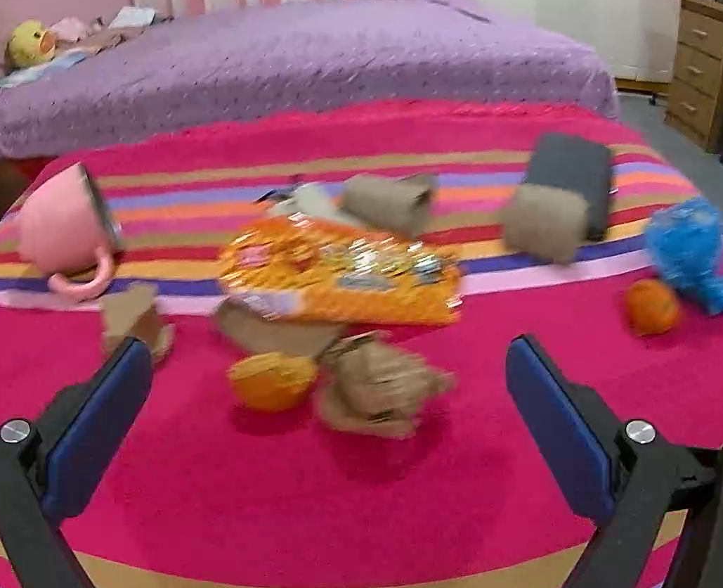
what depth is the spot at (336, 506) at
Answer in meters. around 0.172 m
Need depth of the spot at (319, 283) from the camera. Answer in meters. around 0.238 m
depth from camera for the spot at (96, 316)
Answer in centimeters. around 25.4 cm
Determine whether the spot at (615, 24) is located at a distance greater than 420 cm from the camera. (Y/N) N
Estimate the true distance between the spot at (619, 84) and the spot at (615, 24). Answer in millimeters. around 383 mm
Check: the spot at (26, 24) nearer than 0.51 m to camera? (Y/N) N
